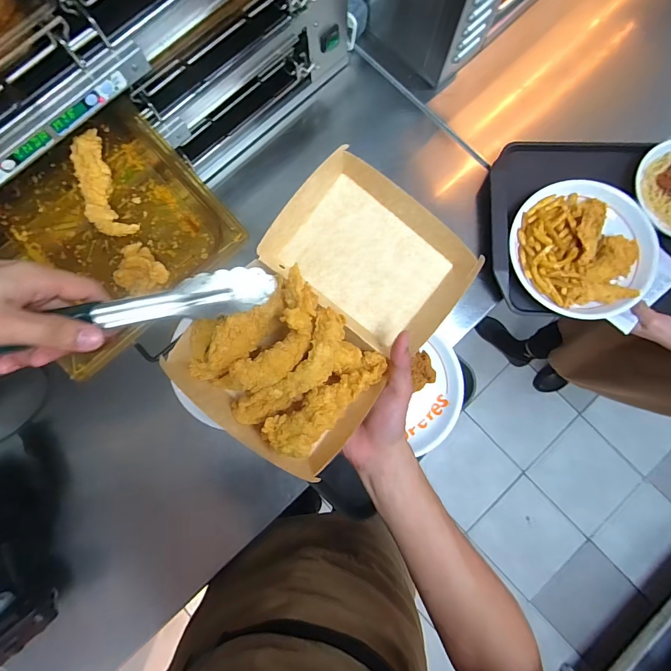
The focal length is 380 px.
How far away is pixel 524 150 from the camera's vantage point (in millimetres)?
610

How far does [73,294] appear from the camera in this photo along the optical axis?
0.278 m

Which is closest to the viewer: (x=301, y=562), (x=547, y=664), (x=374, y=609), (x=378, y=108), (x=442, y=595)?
(x=442, y=595)

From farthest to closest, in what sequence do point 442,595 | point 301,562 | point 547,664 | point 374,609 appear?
point 547,664, point 301,562, point 374,609, point 442,595

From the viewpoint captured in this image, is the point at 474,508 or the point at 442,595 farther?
the point at 474,508

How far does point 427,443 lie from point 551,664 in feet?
4.132

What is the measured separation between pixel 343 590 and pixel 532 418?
3.703 ft

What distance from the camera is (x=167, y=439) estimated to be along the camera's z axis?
0.643m

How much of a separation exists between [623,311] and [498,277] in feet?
0.638

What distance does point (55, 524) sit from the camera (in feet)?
1.918

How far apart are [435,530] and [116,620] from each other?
0.541 meters

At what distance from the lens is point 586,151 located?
0.595m

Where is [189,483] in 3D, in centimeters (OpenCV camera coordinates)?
(-24.4, 24.5, 63.7)

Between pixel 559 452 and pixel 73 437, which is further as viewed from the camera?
pixel 559 452

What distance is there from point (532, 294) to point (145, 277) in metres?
0.558

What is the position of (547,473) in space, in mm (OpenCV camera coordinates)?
(740, 480, 1382)

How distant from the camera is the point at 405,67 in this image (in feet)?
2.333

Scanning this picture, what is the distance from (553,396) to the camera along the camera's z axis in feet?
4.612

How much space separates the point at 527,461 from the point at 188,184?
1.415 m

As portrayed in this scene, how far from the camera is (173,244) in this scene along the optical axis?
1.568ft

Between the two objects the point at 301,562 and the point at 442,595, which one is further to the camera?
the point at 301,562

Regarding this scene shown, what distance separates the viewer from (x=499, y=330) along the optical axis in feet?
4.658

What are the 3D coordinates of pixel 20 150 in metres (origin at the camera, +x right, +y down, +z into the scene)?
(-0.331, -0.194, 0.378)
